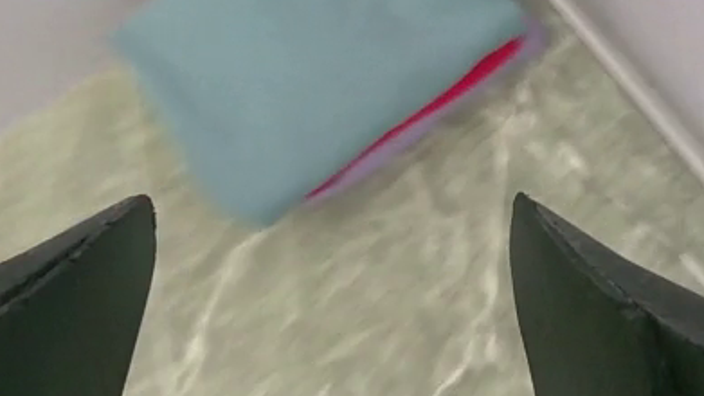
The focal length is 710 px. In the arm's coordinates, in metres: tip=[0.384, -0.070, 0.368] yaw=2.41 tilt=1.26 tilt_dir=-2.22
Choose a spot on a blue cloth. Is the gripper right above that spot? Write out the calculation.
Blue cloth: pixel (333, 9)
Spot straight below the gripper: (488, 345)
Gap right in the picture ≈ -0.086 m
Gap up in the picture ≈ 0.225 m
Picture right, in the arm's axes = (cos(yaw), sin(yaw)) = (cos(2.41), sin(2.41)) = (-0.744, 0.668)
Picture up, in the arm's axes = (-sin(yaw), cos(yaw)) = (-0.668, -0.744)
Move = gap right × picture right + gap up × picture up = -0.086 × (-0.744, 0.668) + 0.225 × (-0.668, -0.744) = (-0.086, -0.225) m
New position = tip + move = (0.384, -0.070) + (-0.086, -0.225) = (0.298, -0.295) m
Distance to move = √((-0.086)² + (-0.225)²) = 0.241 m
Lined up (within 0.02 m)? 0.241 ≥ 0.02, so no
